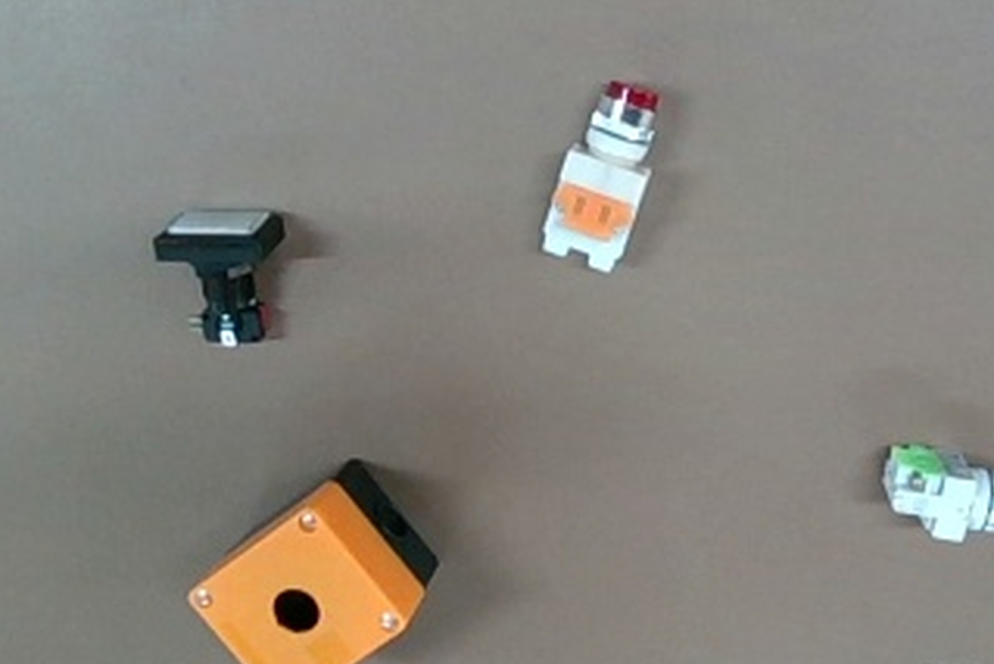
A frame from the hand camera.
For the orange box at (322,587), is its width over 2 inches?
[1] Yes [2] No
1

